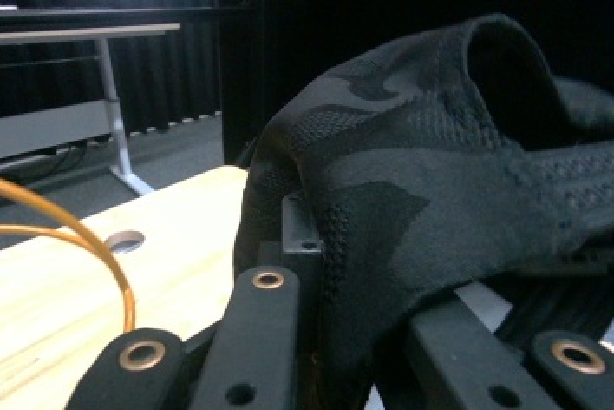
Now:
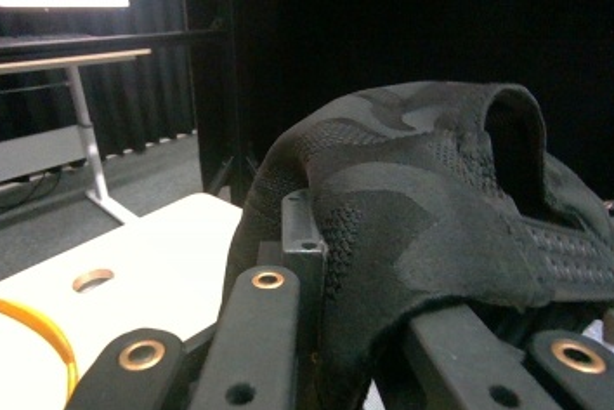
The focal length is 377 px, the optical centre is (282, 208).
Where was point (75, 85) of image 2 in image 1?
[103, 60]
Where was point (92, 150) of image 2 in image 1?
[118, 125]
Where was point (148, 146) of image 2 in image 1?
[171, 125]
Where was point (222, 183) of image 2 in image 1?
[245, 162]
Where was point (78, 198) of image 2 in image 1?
[102, 173]
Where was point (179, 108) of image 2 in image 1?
[204, 89]
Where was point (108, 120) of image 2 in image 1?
[133, 97]
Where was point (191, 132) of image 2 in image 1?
[214, 114]
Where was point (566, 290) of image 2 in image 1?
moved
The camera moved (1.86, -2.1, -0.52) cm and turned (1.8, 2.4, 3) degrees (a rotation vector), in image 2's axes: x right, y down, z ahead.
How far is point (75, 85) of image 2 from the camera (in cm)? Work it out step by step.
Same point in image 1: (103, 60)
Lens distortion: small
Corrected for the turn = (103, 60) rotated by (-1.8, -2.4, -3) degrees = (78, 81)
Shift in y = 81 - 85 = -4 px, too small to triangulate
Estimated depth ≈ 149.9 cm
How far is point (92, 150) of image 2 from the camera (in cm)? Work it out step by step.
Same point in image 1: (118, 125)
Lens distortion: small
Corrected for the turn = (118, 125) rotated by (-1.8, -2.4, -3) degrees = (96, 145)
Shift in y = 145 - 150 = -5 px, too small to triangulate
Estimated depth ≈ 164.1 cm
